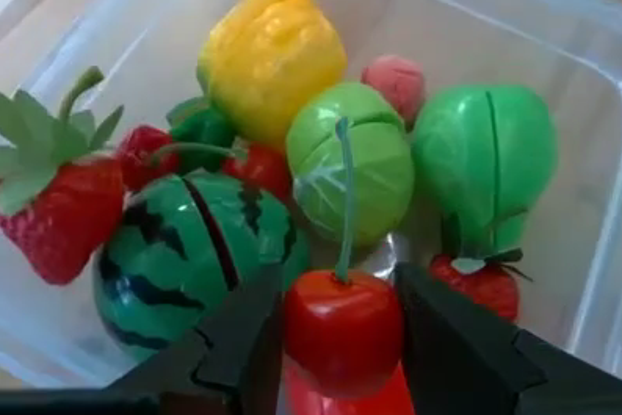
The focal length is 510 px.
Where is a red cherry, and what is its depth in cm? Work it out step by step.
Pixel: (340, 315)
Edge pixels: (343, 282), (343, 396)
Apparent span = 396 - 282 = 114 px
True span ~ 2.2 cm
Depth = focal length * true span / apparent span = 510 * 2.2 / 114 = 9.8 cm
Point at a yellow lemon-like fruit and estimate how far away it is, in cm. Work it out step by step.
Pixel: (271, 61)
Edge pixels: (224, 113), (322, 14)
Apparent span = sqrt((322 - 224)**2 + (113 - 14)**2) = 139 px
True span ~ 4.8 cm
Depth = focal length * true span / apparent span = 510 * 4.8 / 139 = 17.6 cm
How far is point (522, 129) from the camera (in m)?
0.157
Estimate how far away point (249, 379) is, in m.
0.065
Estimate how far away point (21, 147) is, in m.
0.113
